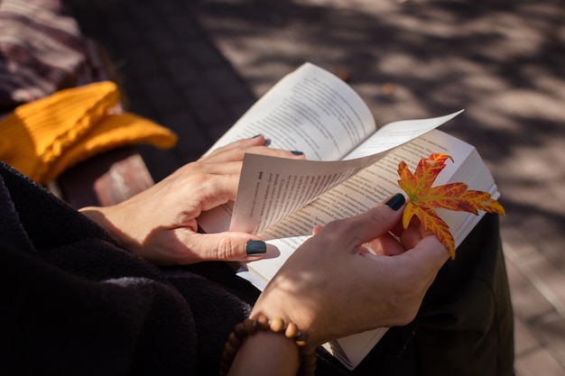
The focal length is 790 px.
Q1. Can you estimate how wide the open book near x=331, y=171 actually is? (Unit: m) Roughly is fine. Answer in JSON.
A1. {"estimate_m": 0.24}

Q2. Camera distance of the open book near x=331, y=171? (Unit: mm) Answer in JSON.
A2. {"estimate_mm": 583}

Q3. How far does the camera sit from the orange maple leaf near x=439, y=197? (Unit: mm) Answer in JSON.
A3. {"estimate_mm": 589}

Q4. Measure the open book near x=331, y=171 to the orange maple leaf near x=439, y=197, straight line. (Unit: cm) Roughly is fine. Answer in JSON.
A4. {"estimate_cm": 8}

